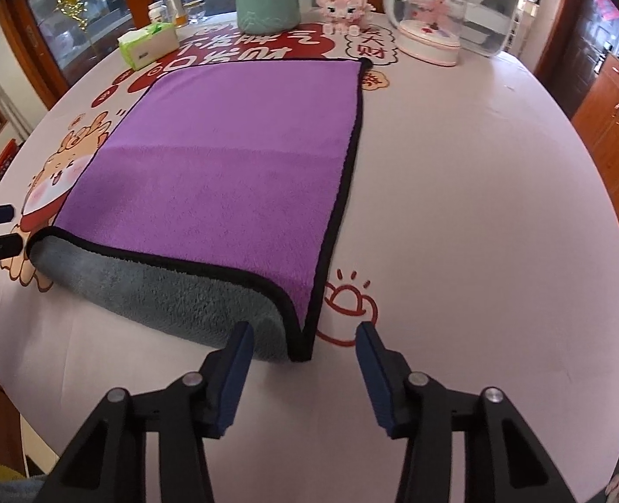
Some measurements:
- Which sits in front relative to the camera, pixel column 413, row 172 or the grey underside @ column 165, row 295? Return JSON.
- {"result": "grey underside @ column 165, row 295"}
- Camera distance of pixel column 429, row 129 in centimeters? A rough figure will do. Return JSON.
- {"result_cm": 22}
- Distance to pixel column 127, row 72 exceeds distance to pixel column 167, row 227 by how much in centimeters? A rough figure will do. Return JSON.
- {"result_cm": 17}
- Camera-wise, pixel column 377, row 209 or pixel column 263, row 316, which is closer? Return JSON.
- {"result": "pixel column 263, row 316"}
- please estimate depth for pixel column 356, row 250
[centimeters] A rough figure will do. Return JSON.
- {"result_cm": 17}
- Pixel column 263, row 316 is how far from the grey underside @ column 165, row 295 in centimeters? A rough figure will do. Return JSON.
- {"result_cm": 6}
